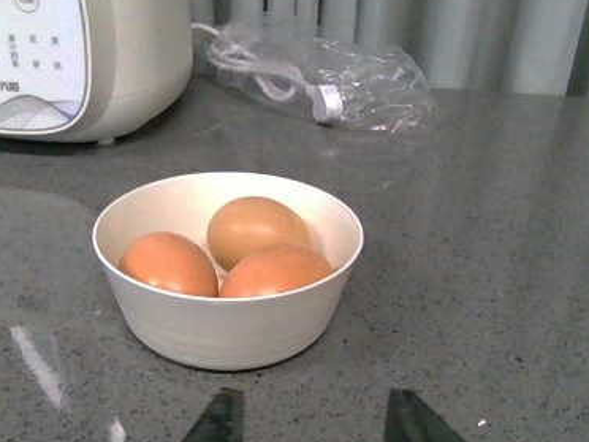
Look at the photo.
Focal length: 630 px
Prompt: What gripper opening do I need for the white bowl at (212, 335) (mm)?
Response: 97 millimeters.

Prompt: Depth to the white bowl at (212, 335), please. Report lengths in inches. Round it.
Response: 10 inches.

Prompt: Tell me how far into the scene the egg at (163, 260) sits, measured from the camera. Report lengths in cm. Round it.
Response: 27 centimeters.

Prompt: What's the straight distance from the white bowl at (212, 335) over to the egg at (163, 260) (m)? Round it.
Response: 0.04 meters.

